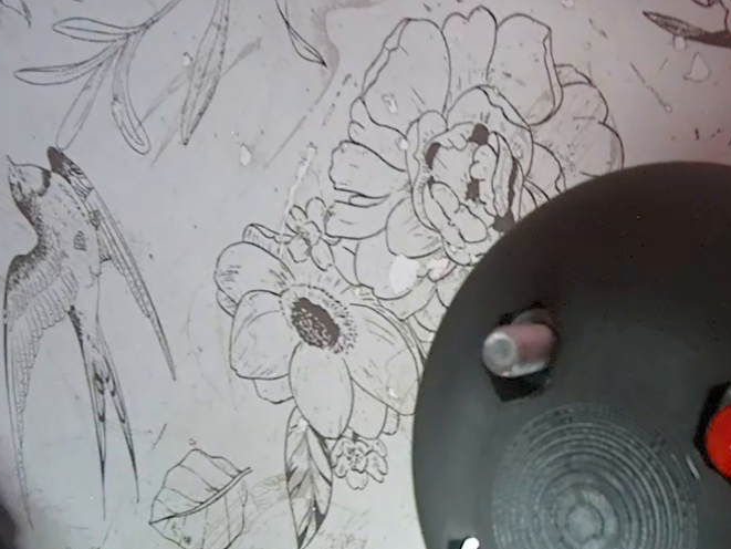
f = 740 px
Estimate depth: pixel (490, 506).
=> About 4.8 in from the camera.
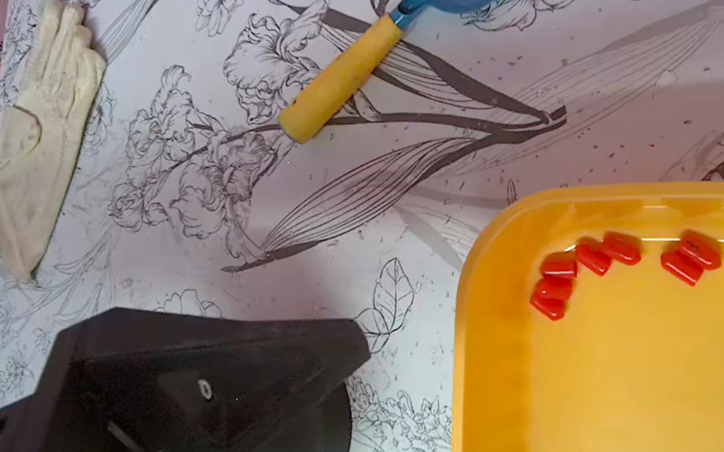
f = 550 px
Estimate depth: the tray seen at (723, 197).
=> About 7.3 in from the camera.
